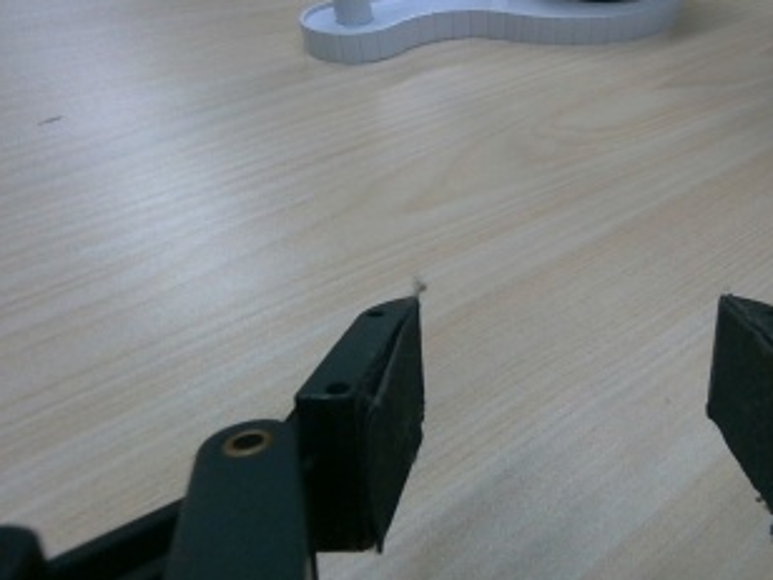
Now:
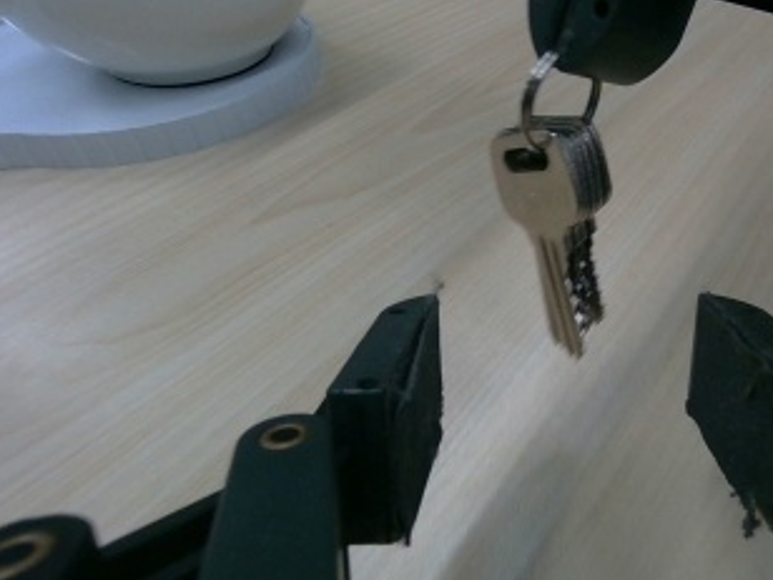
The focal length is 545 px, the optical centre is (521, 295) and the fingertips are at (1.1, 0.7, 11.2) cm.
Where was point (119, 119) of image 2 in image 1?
[560, 12]
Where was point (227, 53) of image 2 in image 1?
out of view
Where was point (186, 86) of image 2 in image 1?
[594, 1]
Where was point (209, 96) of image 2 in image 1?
[610, 8]
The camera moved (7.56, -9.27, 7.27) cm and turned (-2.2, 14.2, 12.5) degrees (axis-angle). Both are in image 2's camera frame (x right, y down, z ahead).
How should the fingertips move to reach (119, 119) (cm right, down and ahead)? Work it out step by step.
In image 1: (560, 12)
Lens distortion: small
With the camera's turn undone = (560, 12) rotated by (2.2, -14.2, -12.5) degrees = (356, -10)
Disparity in x = 356 - 119 = 237 px
Pixels from centre = 356 - 521 = -165 px
Depth = (focal length · move right - pixels from centre · move ahead) / disparity = (545 · 7.56 - (-165) · 7.27) / 237 = (4120.2 - (-1199.55)) / 237 = 5319.75 / 237 = 22.4 cm
Right of the camera ≈ -16.8 cm
Down from the camera ≈ -7.3 cm
From the fingertips = (right, down, depth) - fingertips = (-16.8, -7.3, 22.4) - (1.1, 0.7, 11.2) = (-17.9, -8.0, 11.2) cm
Between the fingers? no
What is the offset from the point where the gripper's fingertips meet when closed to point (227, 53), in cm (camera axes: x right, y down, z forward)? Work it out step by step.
In image 1: out of view, so can't triangulate
Depth ≈ 23.2 cm
Right of the camera ≈ -12.7 cm
Down from the camera ≈ -10.4 cm
From the fingertips = (right, down, depth) - fingertips = (-12.7, -10.4, 23.2) - (1.1, 0.7, 11.2) = (-13.8, -11.1, 12.0) cm
Between the fingers? no
